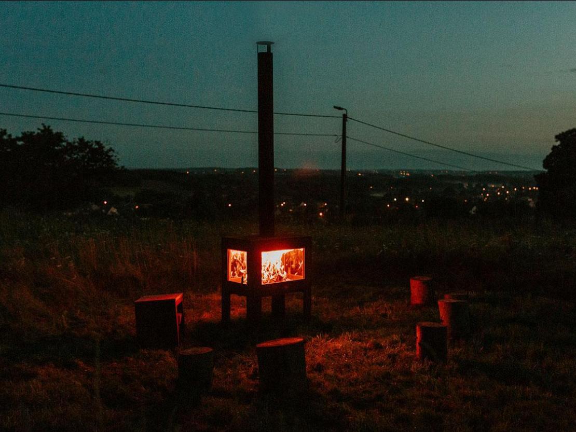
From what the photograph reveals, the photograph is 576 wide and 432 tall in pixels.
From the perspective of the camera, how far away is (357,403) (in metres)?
4.51

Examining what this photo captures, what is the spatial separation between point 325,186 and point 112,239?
5544 centimetres

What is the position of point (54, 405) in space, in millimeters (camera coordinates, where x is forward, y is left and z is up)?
(4395, 1915, -1559)

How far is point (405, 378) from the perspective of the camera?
5012 mm

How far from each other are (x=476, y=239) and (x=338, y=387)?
8104mm

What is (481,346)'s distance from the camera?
5.89 meters

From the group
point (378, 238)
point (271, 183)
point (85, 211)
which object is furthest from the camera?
point (85, 211)

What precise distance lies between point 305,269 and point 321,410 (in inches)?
117

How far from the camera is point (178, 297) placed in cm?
638

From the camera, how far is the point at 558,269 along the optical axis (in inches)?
391

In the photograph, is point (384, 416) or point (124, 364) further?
point (124, 364)

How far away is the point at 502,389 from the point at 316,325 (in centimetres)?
285

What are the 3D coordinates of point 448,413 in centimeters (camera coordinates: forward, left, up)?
(427, -128, -157)

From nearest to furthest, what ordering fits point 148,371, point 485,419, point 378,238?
point 485,419, point 148,371, point 378,238

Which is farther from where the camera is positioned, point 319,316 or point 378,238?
point 378,238

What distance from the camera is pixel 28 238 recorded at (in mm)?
11711

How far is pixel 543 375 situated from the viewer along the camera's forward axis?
4.98 metres

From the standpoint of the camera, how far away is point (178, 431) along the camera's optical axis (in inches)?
153

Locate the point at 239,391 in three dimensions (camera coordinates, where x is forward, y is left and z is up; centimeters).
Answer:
(477, 43, -157)

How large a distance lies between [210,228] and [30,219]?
4.96 m

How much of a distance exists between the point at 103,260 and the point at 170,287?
4.99 ft

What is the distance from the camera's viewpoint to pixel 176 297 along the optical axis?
6.32m

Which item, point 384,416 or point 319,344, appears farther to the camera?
point 319,344
